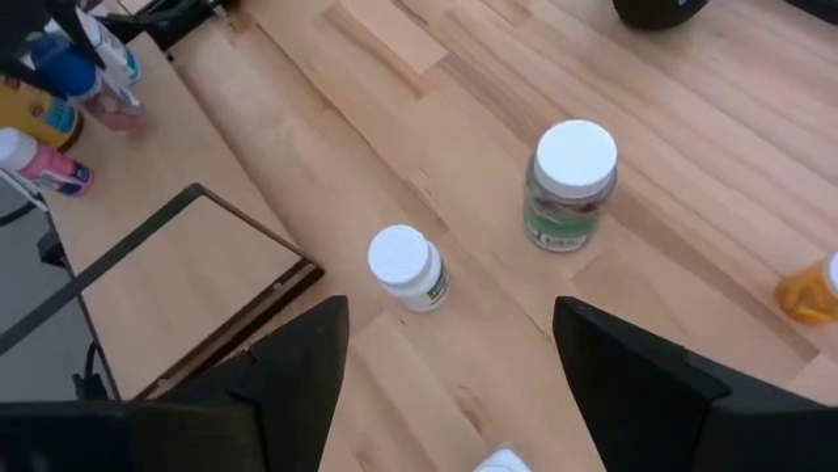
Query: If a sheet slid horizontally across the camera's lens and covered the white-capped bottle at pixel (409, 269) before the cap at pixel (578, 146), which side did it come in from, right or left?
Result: left
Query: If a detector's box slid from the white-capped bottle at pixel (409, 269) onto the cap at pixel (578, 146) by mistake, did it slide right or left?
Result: right
